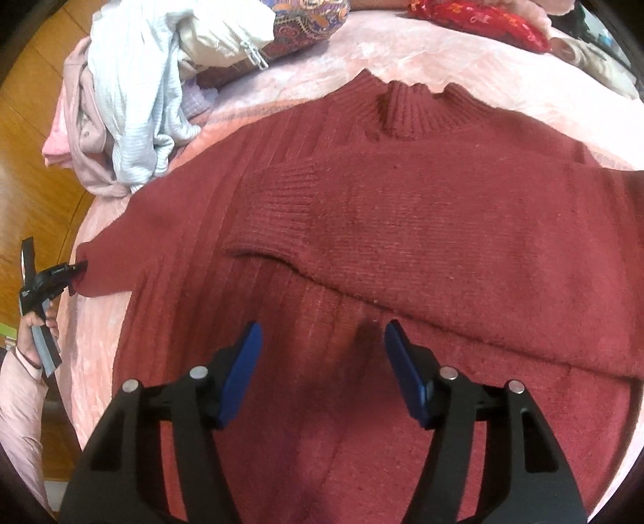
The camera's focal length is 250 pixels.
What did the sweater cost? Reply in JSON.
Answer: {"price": null, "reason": "can't tell from the photo"}
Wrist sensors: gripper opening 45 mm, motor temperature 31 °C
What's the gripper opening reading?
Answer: The gripper opening reads 45 mm.
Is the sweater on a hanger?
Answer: No, it isn't.
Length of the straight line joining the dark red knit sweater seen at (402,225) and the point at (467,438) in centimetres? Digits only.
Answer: 12.2
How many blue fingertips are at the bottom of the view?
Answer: Two blue tips
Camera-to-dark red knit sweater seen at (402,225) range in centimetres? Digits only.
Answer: 14.5
